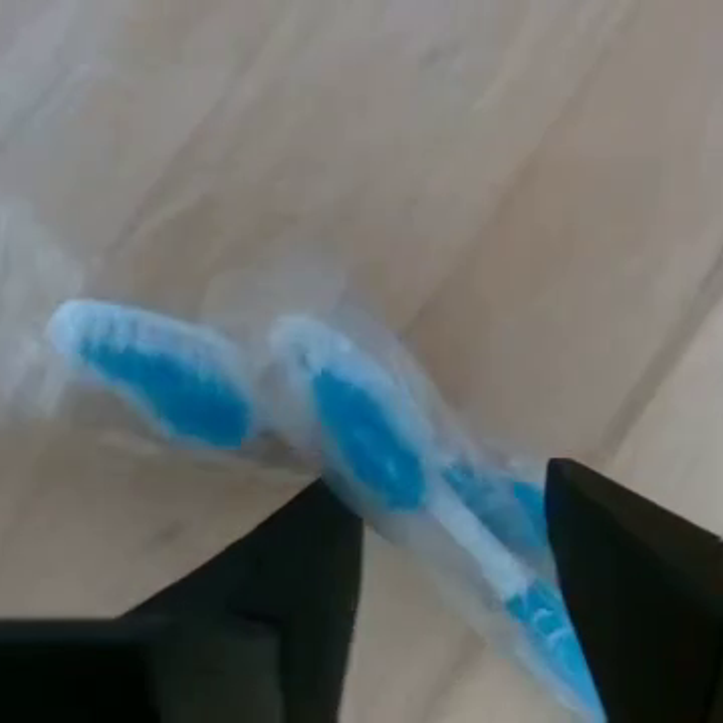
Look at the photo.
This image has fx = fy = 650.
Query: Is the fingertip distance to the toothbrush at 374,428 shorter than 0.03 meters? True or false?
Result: True.
